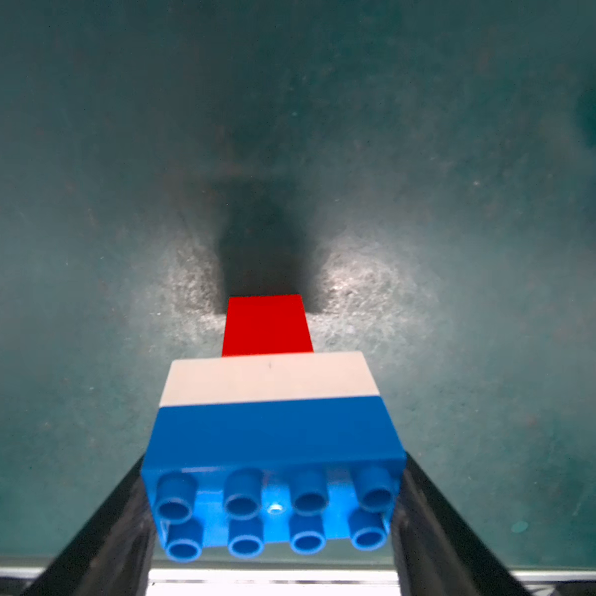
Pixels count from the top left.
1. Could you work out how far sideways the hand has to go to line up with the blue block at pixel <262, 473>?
left 0.002 meters
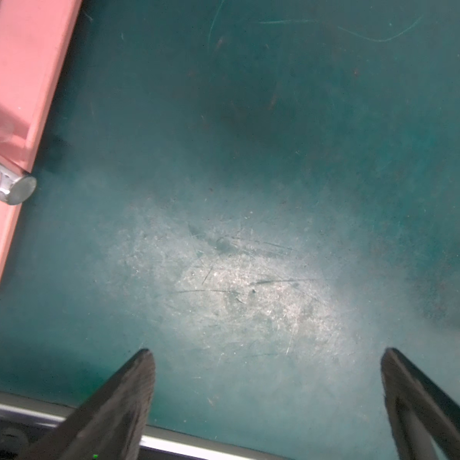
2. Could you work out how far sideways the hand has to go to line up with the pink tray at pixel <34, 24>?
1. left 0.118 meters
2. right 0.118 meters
1
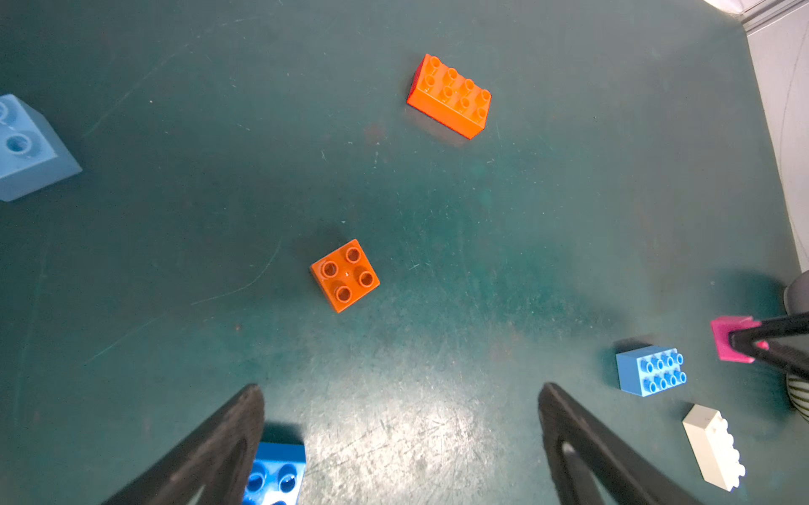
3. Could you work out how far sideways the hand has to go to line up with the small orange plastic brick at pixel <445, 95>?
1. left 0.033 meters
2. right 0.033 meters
2
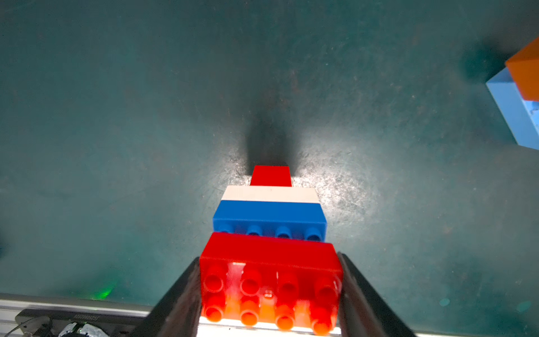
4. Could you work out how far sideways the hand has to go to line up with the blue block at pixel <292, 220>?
right 0.014 meters
